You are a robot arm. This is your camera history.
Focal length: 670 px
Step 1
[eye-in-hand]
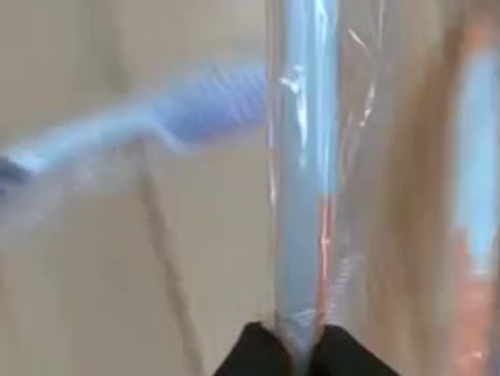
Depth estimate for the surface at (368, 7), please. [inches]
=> The image puts the surface at (368, 7) at a depth of 7.1 in.
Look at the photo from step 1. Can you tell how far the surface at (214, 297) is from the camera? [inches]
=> From the look of it, the surface at (214, 297) is 7.1 in from the camera.
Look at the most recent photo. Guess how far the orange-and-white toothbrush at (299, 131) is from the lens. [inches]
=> The camera is separated from the orange-and-white toothbrush at (299, 131) by 6.8 in.
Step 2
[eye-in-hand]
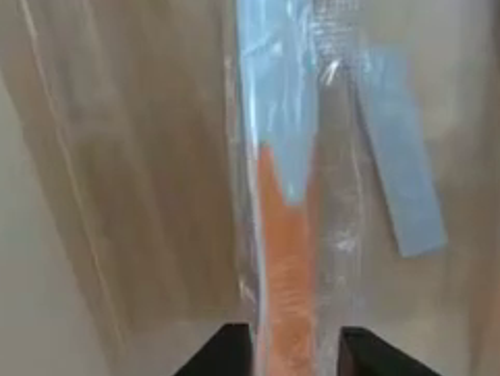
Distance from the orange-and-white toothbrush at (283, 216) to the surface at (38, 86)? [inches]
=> Measured point to point, the surface at (38, 86) and the orange-and-white toothbrush at (283, 216) are 2.0 in apart.
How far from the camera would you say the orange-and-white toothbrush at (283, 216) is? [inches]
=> Relative to the camera, the orange-and-white toothbrush at (283, 216) sits at a depth of 4.8 in.
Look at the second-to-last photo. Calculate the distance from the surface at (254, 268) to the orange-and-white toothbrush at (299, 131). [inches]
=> Going straight from the surface at (254, 268) to the orange-and-white toothbrush at (299, 131) covers 1.5 in.
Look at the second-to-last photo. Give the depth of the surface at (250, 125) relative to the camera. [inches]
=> The camera sees the surface at (250, 125) at a depth of 7.0 in.
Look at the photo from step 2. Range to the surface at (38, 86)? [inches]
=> The depth at the surface at (38, 86) is 4.9 in.
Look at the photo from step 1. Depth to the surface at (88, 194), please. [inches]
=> Relative to the camera, the surface at (88, 194) sits at a depth of 6.7 in.
